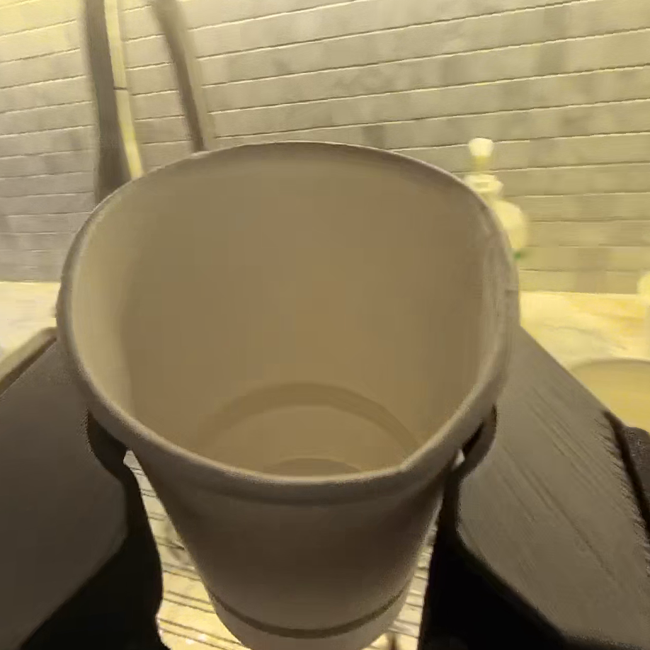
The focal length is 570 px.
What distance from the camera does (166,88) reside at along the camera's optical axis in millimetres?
654

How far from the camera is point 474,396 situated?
0.09 metres

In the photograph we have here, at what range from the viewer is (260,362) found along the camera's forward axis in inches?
6.42

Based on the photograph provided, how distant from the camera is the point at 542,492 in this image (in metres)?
0.08

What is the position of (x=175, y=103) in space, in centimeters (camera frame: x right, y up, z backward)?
(-17.5, 25.2, -66.1)

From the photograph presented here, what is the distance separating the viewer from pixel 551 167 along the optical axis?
1.887 ft

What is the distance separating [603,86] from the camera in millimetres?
526

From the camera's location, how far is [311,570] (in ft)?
0.32

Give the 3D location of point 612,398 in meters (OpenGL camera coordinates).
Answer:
(0.138, -0.037, -0.281)

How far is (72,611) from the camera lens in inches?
2.42

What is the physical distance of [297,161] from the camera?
14.2 cm

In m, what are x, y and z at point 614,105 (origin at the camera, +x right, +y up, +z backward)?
(0.257, 0.194, -0.531)
